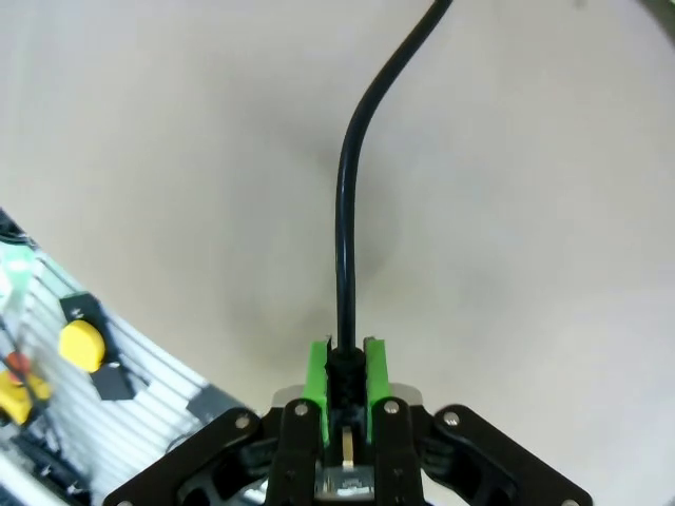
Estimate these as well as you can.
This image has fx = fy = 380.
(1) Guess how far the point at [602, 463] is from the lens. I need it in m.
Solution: Somewhere near 0.273 metres.
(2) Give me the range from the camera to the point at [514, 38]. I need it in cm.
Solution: I'd say 17.6 centimetres.
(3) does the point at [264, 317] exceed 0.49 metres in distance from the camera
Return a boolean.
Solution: False
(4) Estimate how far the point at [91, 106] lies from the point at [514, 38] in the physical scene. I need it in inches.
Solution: Around 10.3 inches.
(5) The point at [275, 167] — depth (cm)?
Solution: It's roughly 20.4 centimetres from the lens.
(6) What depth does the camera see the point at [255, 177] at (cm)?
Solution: That's 20.6 centimetres.
